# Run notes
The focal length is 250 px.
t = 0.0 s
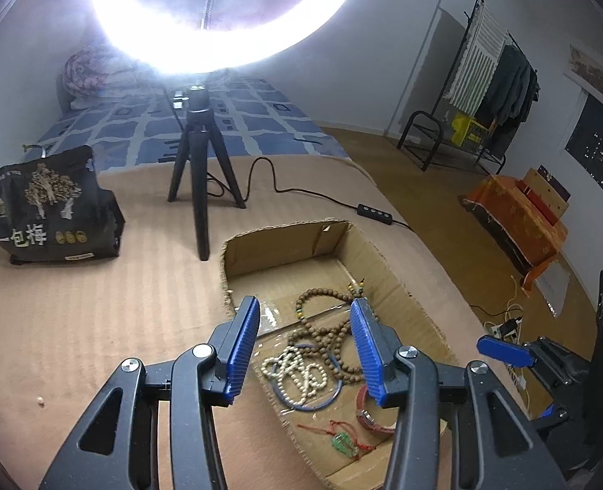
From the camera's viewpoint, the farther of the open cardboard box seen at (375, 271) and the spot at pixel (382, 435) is the open cardboard box seen at (375, 271).
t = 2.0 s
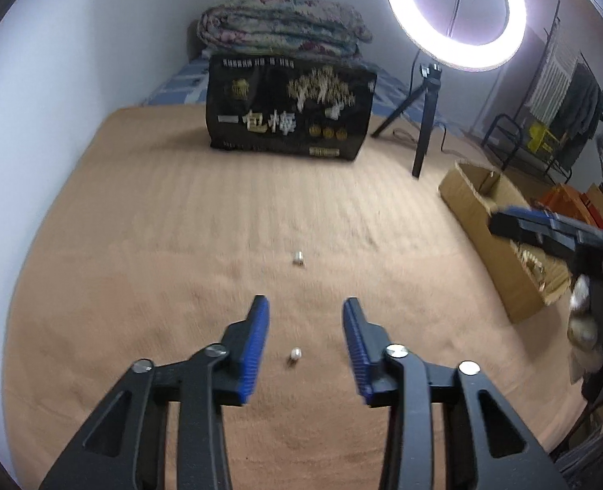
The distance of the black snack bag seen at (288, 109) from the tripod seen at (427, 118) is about 0.24 m.
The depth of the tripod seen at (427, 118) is 0.34 m.
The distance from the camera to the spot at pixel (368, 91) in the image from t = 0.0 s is 1.57 m.
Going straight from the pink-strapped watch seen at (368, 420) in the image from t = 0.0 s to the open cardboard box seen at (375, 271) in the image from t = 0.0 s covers 0.17 m.
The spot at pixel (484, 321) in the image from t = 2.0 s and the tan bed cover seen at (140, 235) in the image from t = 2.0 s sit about 0.41 m from each other.
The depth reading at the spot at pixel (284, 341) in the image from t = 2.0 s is 0.20 m.
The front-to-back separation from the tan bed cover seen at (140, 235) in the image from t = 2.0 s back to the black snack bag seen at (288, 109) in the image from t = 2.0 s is 0.08 m.
